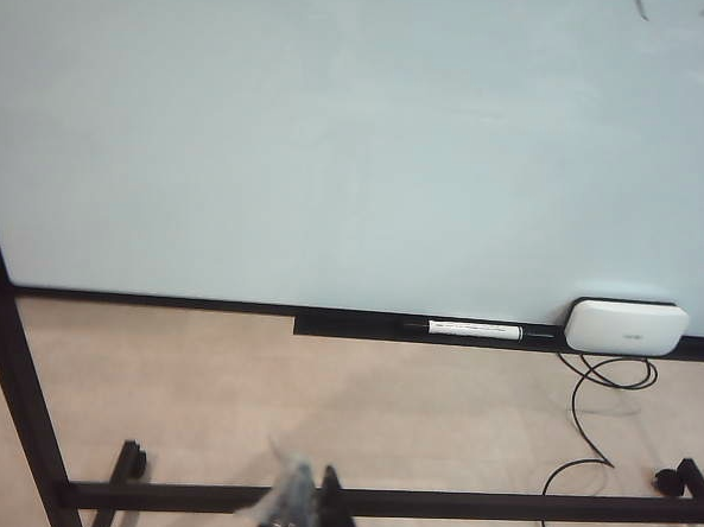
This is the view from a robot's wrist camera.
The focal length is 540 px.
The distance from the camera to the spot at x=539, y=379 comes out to 153cm.
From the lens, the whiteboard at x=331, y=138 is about 49cm away.
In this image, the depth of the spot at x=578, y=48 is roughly 45cm.
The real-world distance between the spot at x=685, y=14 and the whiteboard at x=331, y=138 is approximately 31cm.
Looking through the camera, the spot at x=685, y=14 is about 44cm away.
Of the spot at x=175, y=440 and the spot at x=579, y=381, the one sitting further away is the spot at x=579, y=381.
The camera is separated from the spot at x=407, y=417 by 137cm.
